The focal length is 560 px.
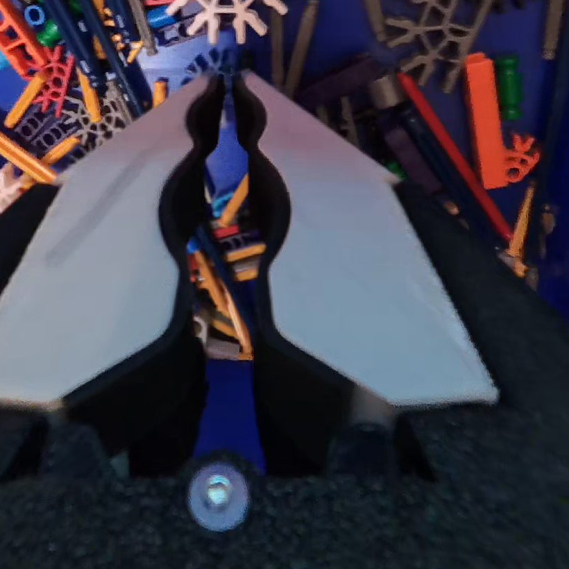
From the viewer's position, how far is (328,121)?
156 mm

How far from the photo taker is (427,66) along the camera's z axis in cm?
14.5

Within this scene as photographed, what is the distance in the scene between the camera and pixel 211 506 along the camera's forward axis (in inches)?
2.29

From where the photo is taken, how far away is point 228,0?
13.9 cm
